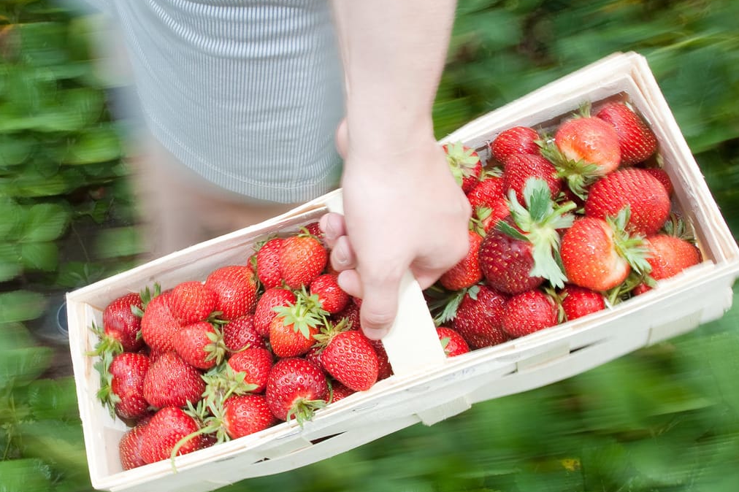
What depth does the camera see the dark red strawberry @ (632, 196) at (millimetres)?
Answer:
around 509 millimetres
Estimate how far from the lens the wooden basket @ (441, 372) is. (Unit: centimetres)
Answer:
around 47.9 centimetres
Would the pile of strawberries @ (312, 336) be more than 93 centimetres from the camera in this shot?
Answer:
no
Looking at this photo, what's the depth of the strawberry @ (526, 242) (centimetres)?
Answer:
around 49.6 centimetres
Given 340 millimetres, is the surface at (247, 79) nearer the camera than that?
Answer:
no
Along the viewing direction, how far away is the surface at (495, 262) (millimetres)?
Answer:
around 499 millimetres
